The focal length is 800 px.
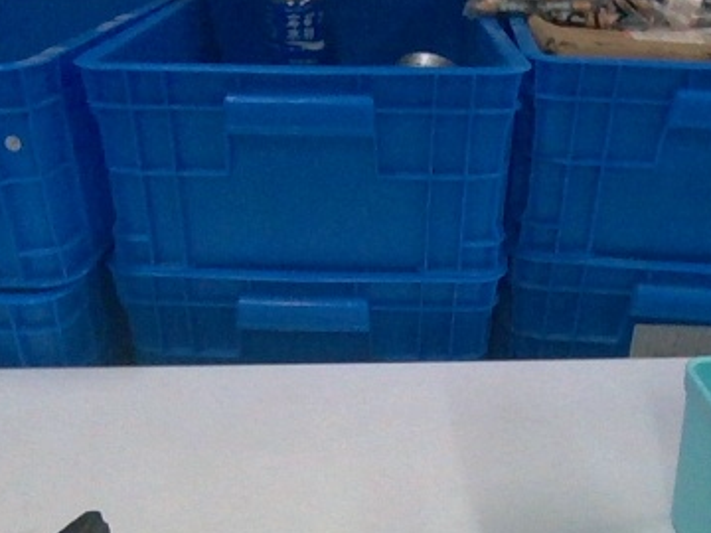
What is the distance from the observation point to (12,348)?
60.3 centimetres

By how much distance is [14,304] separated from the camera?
585mm

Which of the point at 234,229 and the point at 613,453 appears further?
the point at 234,229

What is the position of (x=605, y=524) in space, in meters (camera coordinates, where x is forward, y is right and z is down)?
(0.439, 0.142, 0.147)

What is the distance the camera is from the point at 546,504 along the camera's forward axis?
0.457m

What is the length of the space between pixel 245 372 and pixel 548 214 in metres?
0.270

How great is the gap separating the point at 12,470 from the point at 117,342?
0.624 feet

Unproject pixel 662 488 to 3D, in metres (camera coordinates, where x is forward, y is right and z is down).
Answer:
(0.465, 0.184, 0.134)

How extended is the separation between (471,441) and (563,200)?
0.742 ft

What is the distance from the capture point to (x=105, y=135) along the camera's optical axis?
23.15 inches

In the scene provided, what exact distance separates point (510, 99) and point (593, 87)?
0.073 metres

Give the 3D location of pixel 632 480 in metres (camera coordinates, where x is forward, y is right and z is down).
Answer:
(0.473, 0.169, 0.131)

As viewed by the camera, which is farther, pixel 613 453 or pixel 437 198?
pixel 437 198

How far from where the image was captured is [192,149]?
1.928 feet

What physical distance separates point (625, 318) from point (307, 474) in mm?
330

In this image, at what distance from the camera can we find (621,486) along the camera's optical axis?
1.535 feet

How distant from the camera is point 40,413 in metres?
0.547

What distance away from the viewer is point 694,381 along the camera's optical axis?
39.2cm

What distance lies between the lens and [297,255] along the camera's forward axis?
624 millimetres

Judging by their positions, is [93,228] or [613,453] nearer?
[613,453]

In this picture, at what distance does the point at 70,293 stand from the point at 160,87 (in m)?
0.166
